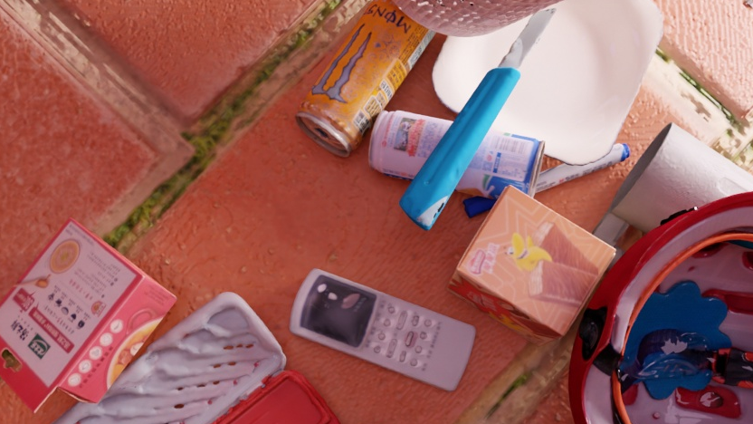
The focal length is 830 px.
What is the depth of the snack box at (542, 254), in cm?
64.7
